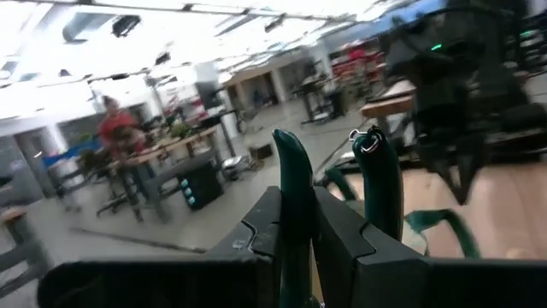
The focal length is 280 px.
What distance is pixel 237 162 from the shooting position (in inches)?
184.38

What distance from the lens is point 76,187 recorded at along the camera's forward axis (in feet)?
15.416

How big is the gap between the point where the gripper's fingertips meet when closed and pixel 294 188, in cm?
1.9

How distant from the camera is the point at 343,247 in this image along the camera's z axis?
0.221ft

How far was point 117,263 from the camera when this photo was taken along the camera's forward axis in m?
0.036

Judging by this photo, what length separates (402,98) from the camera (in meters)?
1.689

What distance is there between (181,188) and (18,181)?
9.954 feet

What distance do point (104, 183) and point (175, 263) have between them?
216.17 inches

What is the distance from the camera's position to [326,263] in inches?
3.30

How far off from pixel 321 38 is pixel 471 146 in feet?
19.177

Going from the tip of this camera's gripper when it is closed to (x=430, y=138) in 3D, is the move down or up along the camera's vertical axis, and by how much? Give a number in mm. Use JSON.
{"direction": "up", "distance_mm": 42}

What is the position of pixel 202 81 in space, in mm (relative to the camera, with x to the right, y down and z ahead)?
(-1377, -1404, 5213)

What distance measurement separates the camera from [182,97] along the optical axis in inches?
195.16

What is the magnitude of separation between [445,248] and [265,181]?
3.517 m

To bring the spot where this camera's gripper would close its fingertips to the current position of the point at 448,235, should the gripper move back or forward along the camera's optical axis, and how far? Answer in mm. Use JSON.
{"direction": "forward", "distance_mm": 289}

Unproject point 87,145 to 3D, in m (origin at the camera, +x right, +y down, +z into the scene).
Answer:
(-3.092, -0.170, 4.520)

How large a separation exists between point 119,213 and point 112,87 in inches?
83.18

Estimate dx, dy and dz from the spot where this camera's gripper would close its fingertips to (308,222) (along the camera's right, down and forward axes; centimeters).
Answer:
(0.1, 0.3, -1.7)

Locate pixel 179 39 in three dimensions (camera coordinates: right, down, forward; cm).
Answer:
(-175.0, -213.8, 505.7)

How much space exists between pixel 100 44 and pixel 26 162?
2313mm

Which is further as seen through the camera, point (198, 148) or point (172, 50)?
point (172, 50)

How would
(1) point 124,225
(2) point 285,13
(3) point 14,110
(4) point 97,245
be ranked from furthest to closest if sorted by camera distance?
(2) point 285,13 → (3) point 14,110 → (1) point 124,225 → (4) point 97,245

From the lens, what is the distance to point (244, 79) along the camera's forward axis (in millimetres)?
5550

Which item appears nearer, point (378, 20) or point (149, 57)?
point (149, 57)

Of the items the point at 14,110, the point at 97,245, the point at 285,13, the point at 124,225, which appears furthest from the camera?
the point at 285,13

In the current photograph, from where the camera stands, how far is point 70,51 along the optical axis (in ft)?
14.220

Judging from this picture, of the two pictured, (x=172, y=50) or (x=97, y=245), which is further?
(x=172, y=50)
